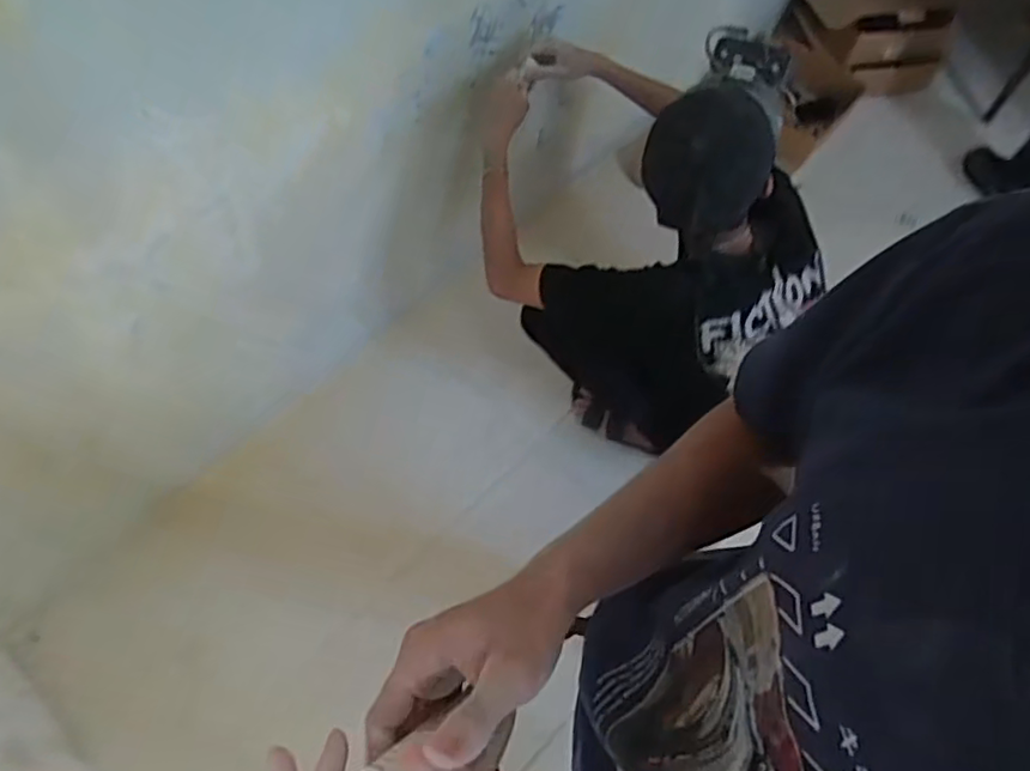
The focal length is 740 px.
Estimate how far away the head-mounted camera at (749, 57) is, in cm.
97.4
